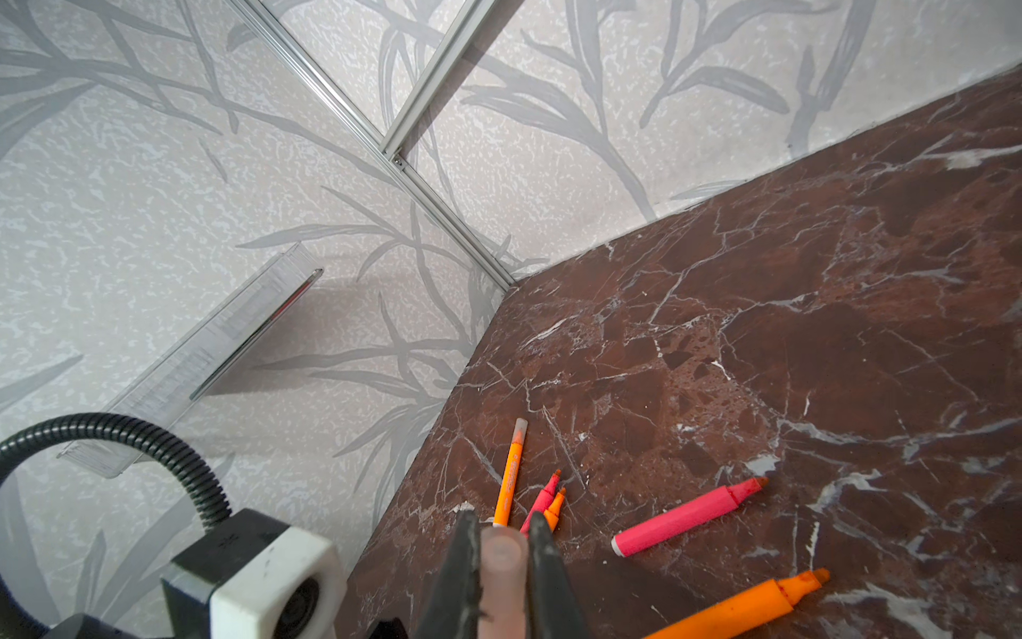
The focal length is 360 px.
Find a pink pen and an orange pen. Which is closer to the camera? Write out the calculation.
Pink pen: pixel (685, 517), depth ~ 26.5 cm
Orange pen: pixel (741, 608), depth ~ 21.2 cm
Depths: 21.2 < 26.5
Closer: orange pen
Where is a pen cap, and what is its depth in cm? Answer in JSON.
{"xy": [501, 576], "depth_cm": 7.0}
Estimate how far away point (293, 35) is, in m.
0.685
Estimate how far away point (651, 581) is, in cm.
26.7
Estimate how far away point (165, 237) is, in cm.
55.6
